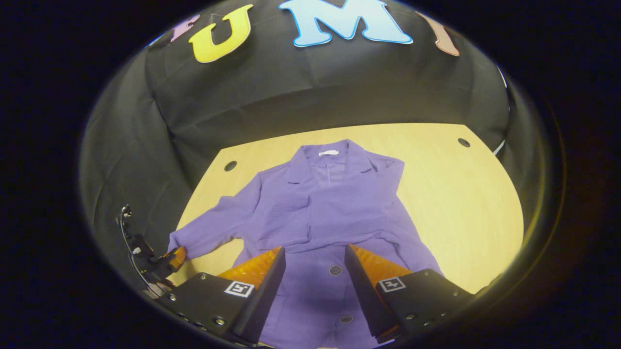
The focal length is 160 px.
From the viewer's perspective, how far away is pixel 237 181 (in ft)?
1.484

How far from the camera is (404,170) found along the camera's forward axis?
0.345 metres

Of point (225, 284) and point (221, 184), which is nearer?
point (225, 284)

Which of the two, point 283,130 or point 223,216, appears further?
point 283,130

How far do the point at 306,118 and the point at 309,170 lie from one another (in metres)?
0.252

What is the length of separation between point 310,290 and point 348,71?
61.2 cm

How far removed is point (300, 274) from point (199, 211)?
38.9 centimetres

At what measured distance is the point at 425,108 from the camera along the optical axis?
0.417 metres

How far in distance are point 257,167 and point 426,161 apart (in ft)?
1.678

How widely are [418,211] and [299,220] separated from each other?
0.826ft

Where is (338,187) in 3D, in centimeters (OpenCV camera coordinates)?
(6.0, 2.3, 33.4)

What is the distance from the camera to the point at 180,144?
1.948ft

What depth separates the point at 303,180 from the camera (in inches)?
15.05

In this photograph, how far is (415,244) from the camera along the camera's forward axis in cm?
20.2

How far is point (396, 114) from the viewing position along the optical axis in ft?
1.528

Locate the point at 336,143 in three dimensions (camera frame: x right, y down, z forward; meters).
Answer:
(0.077, -0.119, 0.448)

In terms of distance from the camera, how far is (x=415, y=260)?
184 mm

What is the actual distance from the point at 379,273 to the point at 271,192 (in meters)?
0.340

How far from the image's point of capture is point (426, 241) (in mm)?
215

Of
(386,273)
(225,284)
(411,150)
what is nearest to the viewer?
(225,284)

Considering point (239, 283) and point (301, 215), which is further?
point (301, 215)

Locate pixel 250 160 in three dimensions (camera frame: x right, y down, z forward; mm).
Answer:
(-217, -71, 519)

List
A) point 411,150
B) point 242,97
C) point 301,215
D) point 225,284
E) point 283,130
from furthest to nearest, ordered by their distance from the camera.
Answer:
point 283,130 > point 242,97 > point 411,150 > point 301,215 > point 225,284
